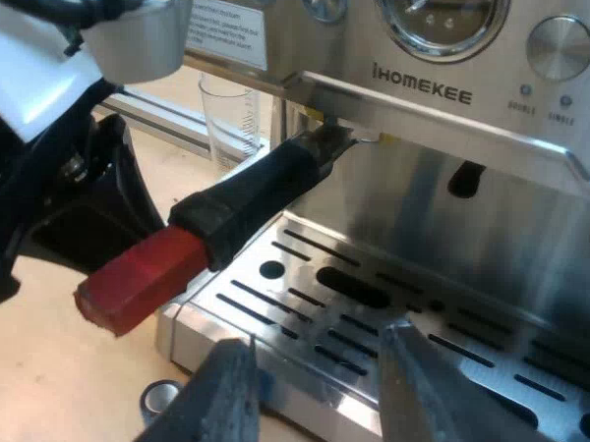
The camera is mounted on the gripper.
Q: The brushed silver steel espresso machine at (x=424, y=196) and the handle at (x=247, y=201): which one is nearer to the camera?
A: The handle.
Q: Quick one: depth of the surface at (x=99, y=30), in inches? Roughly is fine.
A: Around 7 in.
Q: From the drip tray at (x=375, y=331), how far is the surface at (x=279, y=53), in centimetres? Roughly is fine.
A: Around 20 cm.
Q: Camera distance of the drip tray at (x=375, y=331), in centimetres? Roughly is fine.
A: Around 38 cm.
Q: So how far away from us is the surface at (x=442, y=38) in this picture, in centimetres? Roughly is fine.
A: Around 21 cm.
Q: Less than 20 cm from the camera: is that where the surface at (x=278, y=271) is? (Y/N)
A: N.
